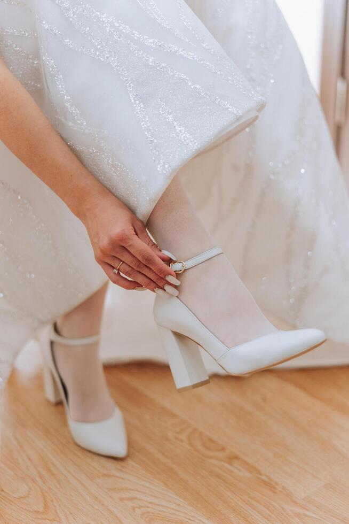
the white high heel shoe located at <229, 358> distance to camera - 1.22 metres
